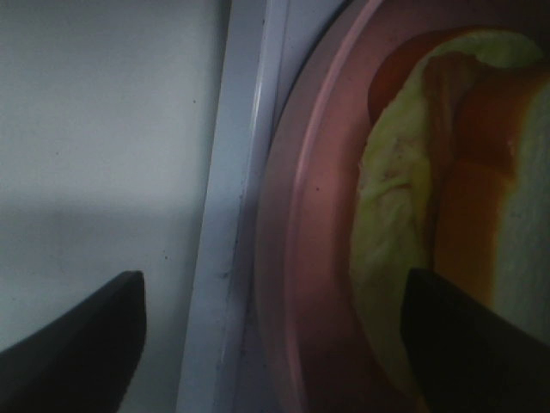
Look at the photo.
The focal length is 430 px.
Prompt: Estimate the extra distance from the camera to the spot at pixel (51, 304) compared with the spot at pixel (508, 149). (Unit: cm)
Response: 2.6

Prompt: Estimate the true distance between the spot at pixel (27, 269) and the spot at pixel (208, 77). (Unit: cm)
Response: 10.0

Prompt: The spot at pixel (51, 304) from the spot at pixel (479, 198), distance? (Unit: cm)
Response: 15.1

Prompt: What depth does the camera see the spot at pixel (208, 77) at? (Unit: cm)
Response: 18.1

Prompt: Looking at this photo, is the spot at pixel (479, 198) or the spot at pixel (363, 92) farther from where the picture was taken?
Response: spot at pixel (363, 92)

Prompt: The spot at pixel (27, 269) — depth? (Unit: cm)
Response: 15.2

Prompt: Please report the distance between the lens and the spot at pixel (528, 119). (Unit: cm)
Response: 13.2

